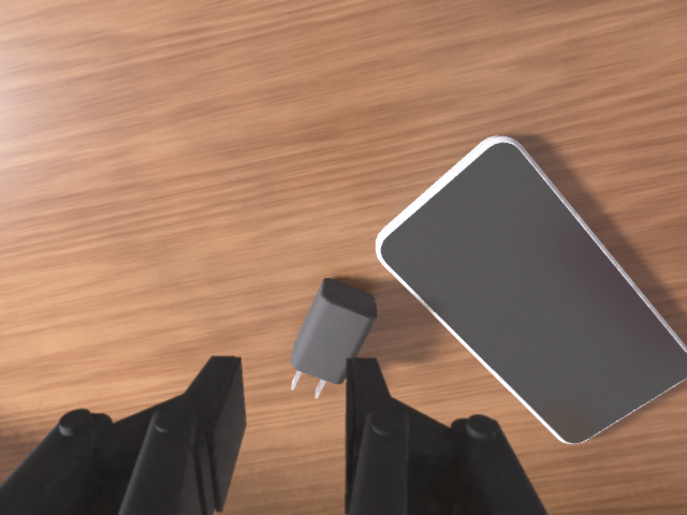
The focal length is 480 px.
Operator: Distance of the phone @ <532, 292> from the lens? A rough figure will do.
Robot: About 22cm.
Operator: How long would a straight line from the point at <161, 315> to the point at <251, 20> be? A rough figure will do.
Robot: About 14cm.
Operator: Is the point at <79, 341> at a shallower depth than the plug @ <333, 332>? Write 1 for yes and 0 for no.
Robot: 0
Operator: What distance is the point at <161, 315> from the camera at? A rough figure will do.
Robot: About 24cm.
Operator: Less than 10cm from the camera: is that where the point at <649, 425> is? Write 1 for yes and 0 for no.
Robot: 0
